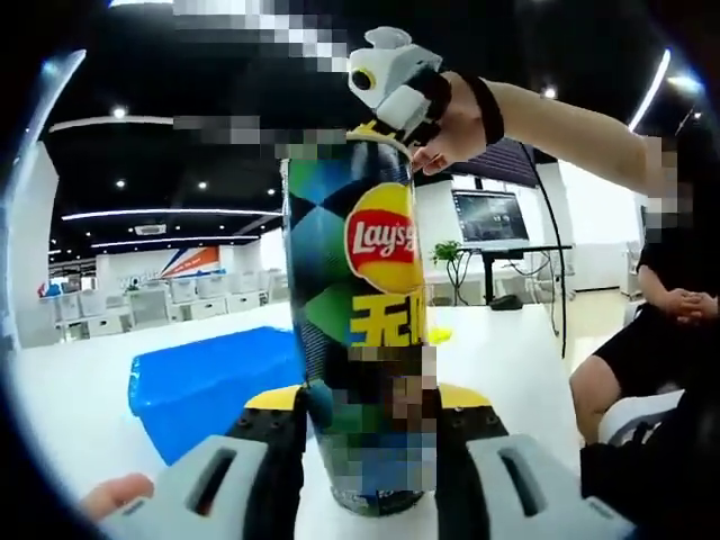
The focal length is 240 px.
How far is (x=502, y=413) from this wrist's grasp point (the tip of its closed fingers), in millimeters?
164

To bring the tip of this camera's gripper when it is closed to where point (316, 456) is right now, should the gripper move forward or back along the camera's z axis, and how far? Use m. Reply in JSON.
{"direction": "forward", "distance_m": 0.029}

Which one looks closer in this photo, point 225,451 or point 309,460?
point 225,451

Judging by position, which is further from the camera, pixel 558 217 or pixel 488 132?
pixel 558 217

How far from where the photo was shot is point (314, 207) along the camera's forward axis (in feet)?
0.250

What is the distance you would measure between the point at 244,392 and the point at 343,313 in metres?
0.156

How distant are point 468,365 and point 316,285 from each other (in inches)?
11.72

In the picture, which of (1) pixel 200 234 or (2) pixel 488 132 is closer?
(2) pixel 488 132

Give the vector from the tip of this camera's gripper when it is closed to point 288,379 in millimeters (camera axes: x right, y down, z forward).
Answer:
(-74, 51, 78)

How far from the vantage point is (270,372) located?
18.6cm

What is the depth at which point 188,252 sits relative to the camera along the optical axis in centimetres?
529.5

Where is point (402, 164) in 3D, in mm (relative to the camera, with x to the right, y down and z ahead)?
(13, -41, 82)

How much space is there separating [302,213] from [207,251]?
693.5 centimetres

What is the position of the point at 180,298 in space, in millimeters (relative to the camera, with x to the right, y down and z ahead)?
(-1804, 237, 1747)

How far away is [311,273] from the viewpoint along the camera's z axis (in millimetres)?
78

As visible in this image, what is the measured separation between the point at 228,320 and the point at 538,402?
97.4cm

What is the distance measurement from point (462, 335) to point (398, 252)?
1.318ft

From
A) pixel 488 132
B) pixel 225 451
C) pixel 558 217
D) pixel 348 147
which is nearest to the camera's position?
pixel 225 451

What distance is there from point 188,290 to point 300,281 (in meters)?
2.455

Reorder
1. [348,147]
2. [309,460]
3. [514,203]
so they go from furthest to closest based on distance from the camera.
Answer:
[514,203]
[309,460]
[348,147]

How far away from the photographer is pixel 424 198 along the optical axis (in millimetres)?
4874

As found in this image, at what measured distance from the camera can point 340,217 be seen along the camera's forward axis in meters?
0.075

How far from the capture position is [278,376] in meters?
0.193

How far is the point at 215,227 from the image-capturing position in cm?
526.4

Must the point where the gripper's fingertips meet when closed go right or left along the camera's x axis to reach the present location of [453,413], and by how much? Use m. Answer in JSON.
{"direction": "right", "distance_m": 0.035}

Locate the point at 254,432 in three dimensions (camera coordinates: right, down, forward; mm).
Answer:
(-40, 55, 62)

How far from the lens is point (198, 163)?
278.1 centimetres
